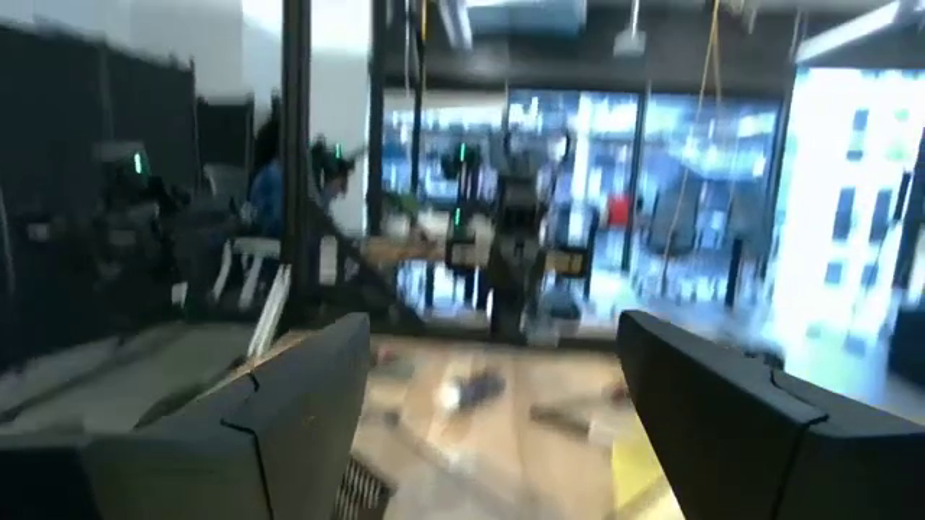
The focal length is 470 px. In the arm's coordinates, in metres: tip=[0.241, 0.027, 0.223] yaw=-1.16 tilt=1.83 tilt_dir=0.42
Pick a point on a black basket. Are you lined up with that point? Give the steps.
Black basket: pixel (364, 493)
Going straight down, the gripper lands: below the picture
Error right in the picture ~ -0.078 m
Error up in the picture ~ 0.219 m
Picture right, in the arm's axes = (cos(yaw), sin(yaw)) = (cos(-1.16), sin(-1.16)) = (0.399, -0.917)
Picture up, in the arm's axes = (-sin(yaw), cos(yaw)) = (0.917, 0.399)
Move = error right * picture right + error up * picture up = -0.078 * (0.399, -0.917) + 0.219 * (0.917, 0.399) = (0.170, 0.159) m
Target = tip + move = (0.241, 0.027) + (0.170, 0.159) = (0.411, 0.186) m
Length of the move = sqrt(0.170**2 + 0.159**2) = 0.233 m
Lined up (within 0.02 m)? 0.233 >= 0.02, so no
